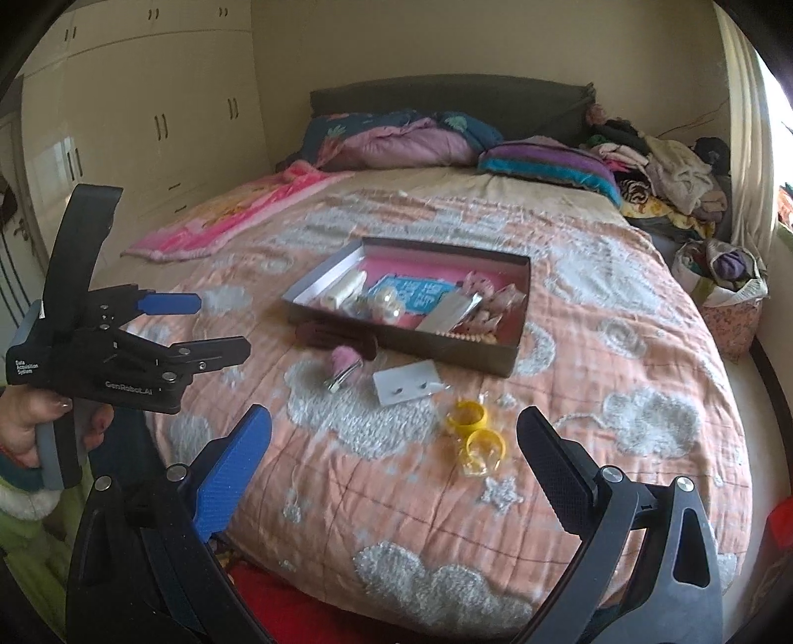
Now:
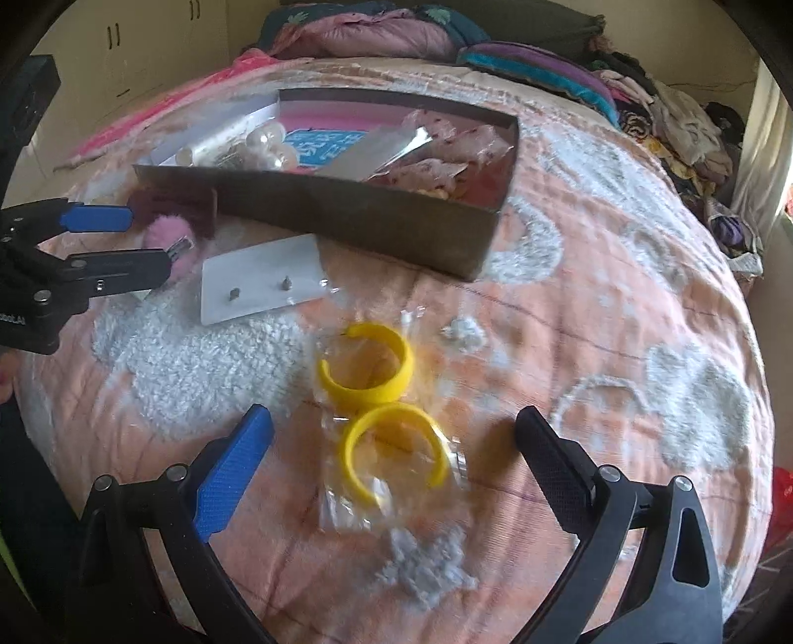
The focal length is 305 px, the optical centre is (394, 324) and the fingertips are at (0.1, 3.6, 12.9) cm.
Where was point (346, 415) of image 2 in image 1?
[461, 438]
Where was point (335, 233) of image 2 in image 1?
[439, 358]
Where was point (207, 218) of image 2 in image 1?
[367, 349]
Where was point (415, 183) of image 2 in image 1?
[477, 330]
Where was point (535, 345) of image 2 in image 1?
[539, 402]
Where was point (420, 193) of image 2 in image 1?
[481, 340]
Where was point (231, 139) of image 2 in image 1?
[354, 289]
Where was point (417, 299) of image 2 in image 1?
[484, 388]
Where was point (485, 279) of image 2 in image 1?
[514, 375]
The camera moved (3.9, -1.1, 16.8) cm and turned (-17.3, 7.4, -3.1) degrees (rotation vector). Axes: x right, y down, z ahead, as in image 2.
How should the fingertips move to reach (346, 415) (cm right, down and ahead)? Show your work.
Match in image 1: (461, 438)
Lens distortion: too large to triangulate
Depth ~ 10.7 cm
Right of the camera ~ -1.8 cm
Down from the camera ~ 3.3 cm
From the fingertips = (right, down, depth) - fingertips = (-1.8, 3.3, 10.7) - (0.1, 3.6, 12.9) = (-1.9, -0.3, -2.2) cm
Between the fingers? yes
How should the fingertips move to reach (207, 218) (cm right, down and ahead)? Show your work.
Match in image 1: (367, 349)
Lens distortion: too large to triangulate
Depth ~ 13.8 cm
Right of the camera ~ -10.3 cm
Down from the camera ~ -5.8 cm
From the fingertips = (right, down, depth) - fingertips = (-10.3, -5.8, 13.8) - (0.1, 3.6, 12.9) = (-10.4, -9.4, 0.9) cm
Between the fingers? no
